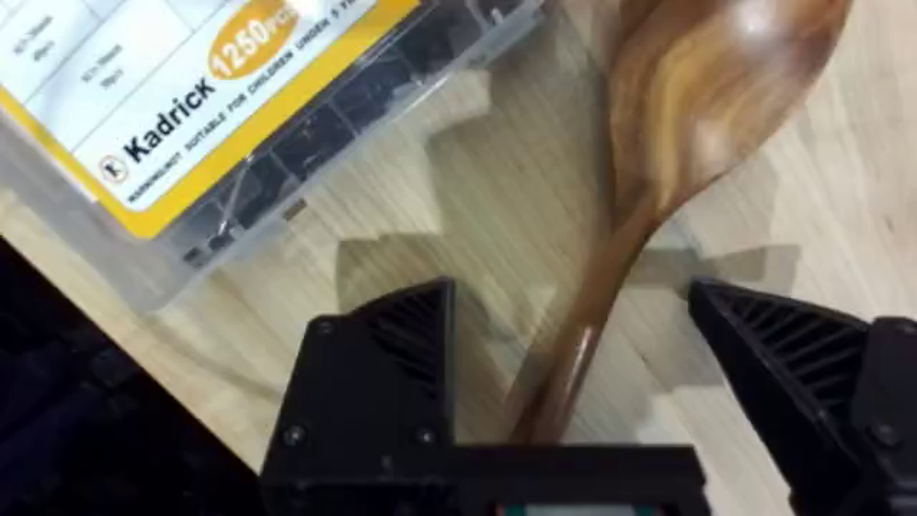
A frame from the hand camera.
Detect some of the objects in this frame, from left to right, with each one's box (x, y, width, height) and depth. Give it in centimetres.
clear plastic organizer box: [0, 0, 542, 311], 15.0 cm
brown wooden spoon: [513, 0, 340, 443], 16.4 cm

